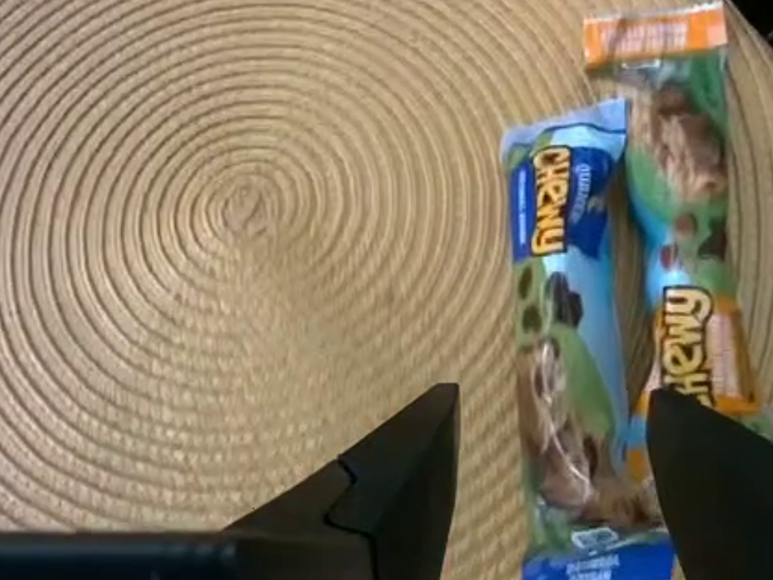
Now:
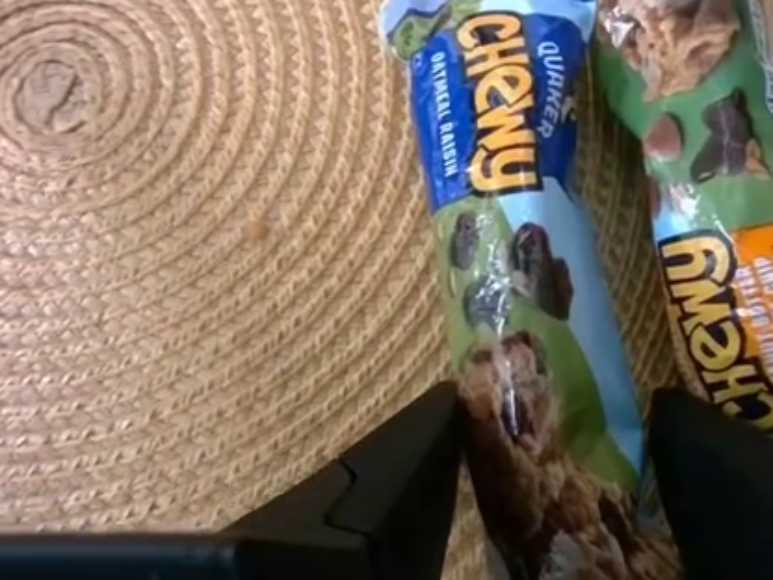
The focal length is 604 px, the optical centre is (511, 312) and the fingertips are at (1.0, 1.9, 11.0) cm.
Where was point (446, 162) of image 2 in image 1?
[520, 236]
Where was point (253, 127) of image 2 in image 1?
[380, 228]
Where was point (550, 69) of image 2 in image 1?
[581, 181]
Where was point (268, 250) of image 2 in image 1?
[393, 310]
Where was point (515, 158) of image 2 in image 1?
[553, 235]
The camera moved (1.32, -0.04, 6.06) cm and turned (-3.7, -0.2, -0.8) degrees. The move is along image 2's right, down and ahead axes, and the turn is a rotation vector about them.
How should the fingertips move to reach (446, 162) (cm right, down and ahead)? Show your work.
Same point in image 1: (520, 236)
Lens distortion: small
Without the rotation = (520, 236) rotated by (3.7, 0.2, 0.8) degrees = (524, 196)
Disparity in x = 524 − 446 = 78 px
Pixels from centre = 524 − 511 = 13 px
Depth = (focal length × move right − pixels from centre × move ahead) / disparity = (604 × 1.32 − 13 × 6.06) / 78 = (797.28 − 78.78) / 78 = 718.5 / 78 = 9.2 cm
Right of the camera = (x − centre x) × depth / focal length = (446 − 511) × 9.2 / 604 = -1.0 cm
Down from the camera = (y − centre y) × depth / focal length = (162 − 312) × 9.2 / 604 = -2.3 cm
Offset = (right, down, depth) − fingertips = (-1.0, -2.3, 9.2) − (1.0, 1.9, 11.0) = (-2.0, -4.2, -1.8) cm
Would the fingertips close on that exact spot? no
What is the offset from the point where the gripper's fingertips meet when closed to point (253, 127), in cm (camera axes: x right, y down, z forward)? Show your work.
Same point in image 1: (380, 228)
Lens distortion: small
Without the rotation = (380, 228) rotated by (3.7, 0.2, 0.8) degrees = (382, 186)
Disparity in x = 382 − 253 = 129 px
Pixels from centre = 382 − 511 = -129 px
Depth = (focal length × move right − pixels from centre × move ahead) / disparity = (604 × 1.32 − (-129) × 6.06) / 129 = (797.28 − (-781.74)) / 129 = 1579.02 / 129 = 12.2 cm
Right of the camera = (x − centre x) × depth / focal length = (253 − 511) × 12.2 / 604 = -5.2 cm
Down from the camera = (y − centre y) × depth / focal length = (127 − 312) × 12.2 / 604 = -3.7 cm
Offset = (right, down, depth) − fingertips = (-5.2, -3.7, 12.2) − (1.0, 1.9, 11.0) = (-6.2, -5.6, 1.2) cm
Would the fingertips close on that exact spot? no
